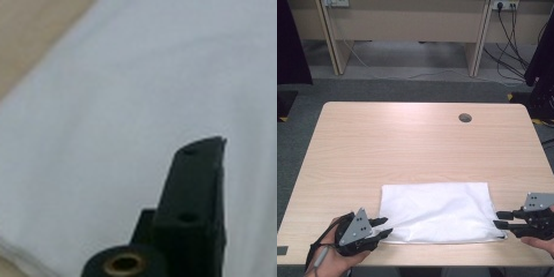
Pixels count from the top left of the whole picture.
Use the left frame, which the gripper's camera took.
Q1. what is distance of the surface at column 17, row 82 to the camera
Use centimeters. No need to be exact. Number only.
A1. 26

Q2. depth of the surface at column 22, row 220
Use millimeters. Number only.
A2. 190

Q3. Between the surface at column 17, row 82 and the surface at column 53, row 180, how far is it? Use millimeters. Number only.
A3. 78

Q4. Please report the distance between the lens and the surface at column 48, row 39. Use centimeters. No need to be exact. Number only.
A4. 27

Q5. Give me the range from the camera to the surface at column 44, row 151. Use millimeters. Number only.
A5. 207

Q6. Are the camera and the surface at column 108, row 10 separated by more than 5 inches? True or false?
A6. True

